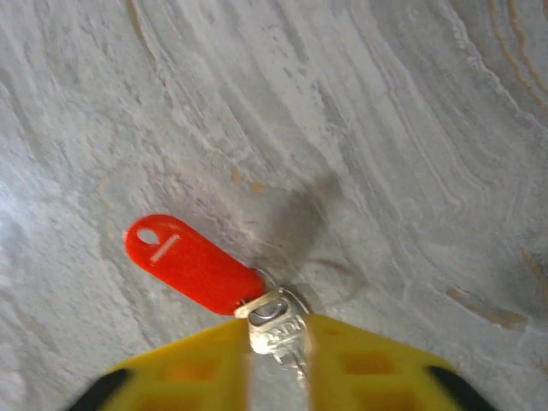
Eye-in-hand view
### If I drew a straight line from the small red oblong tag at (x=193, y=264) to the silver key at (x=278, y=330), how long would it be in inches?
approximately 1.5 inches

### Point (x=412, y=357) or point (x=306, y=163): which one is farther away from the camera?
point (x=306, y=163)

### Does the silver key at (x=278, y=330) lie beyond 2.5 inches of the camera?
yes

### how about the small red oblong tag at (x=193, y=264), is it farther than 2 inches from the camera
yes

